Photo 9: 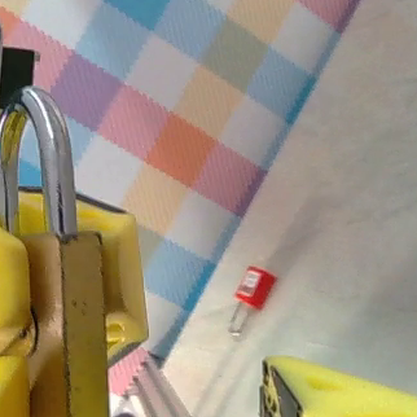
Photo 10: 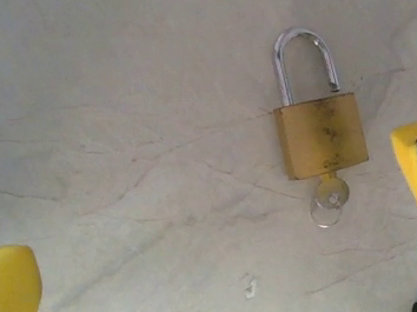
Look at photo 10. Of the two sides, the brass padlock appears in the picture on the right.
